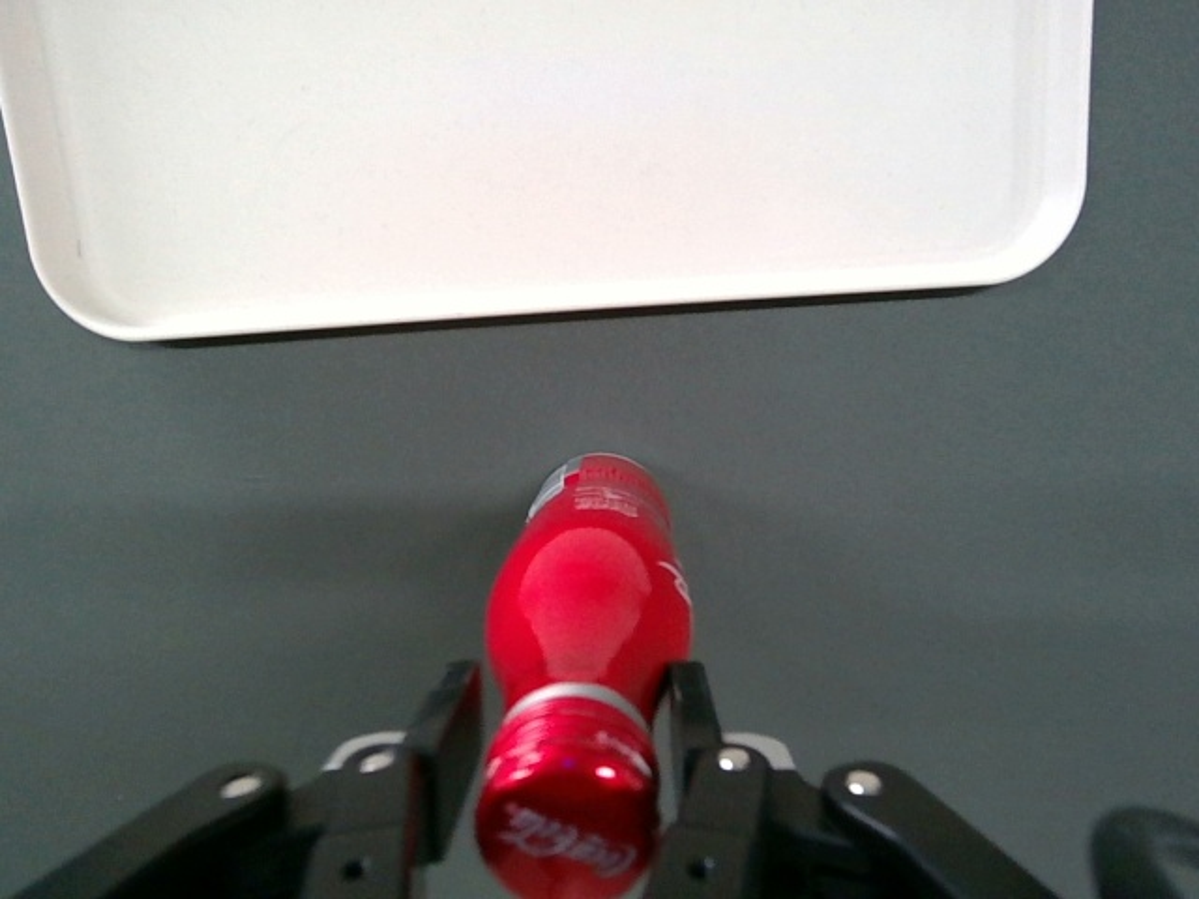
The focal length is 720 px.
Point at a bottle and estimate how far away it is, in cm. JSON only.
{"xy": [589, 609], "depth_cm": 14.9}
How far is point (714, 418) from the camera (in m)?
0.27
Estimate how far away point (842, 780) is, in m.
0.10
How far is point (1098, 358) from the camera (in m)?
0.27
